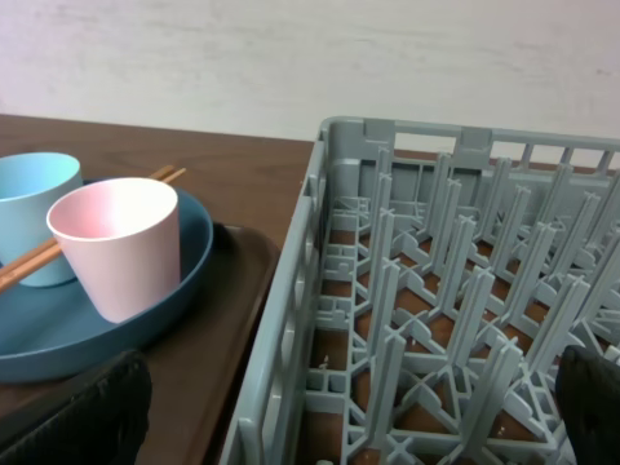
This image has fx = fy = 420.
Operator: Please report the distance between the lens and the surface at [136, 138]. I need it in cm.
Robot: The camera is 59.5 centimetres from the surface at [136, 138].
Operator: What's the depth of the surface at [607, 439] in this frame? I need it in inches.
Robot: Around 3.0 inches.
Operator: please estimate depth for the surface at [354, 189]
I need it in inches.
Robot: The surface at [354, 189] sits about 16.9 inches away.
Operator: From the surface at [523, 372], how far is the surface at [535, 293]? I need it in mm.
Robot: Just about 87 millimetres.
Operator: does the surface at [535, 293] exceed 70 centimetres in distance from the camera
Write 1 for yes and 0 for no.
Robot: 0
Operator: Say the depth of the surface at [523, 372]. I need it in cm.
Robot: Looks like 25.6 centimetres.
